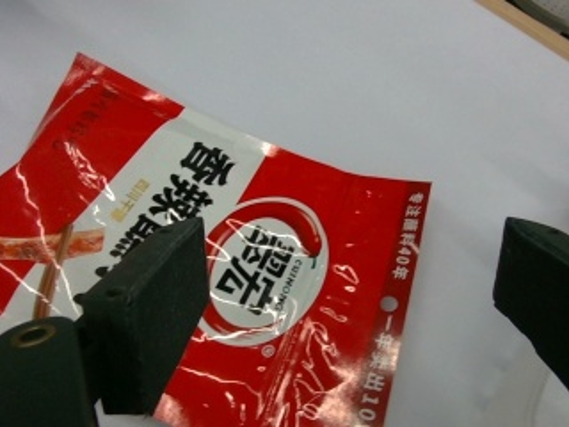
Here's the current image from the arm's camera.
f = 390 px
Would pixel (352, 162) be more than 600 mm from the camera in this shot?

No.

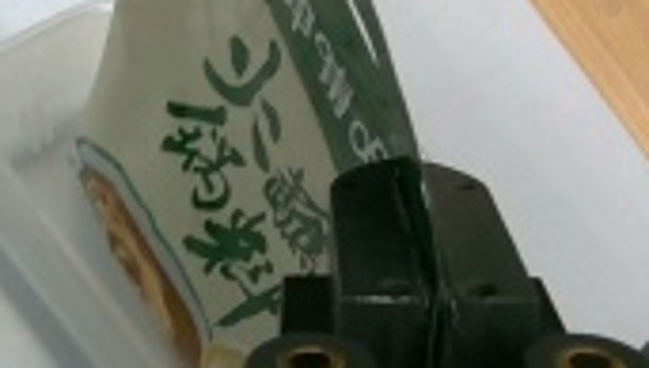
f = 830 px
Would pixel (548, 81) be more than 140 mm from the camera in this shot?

Yes.

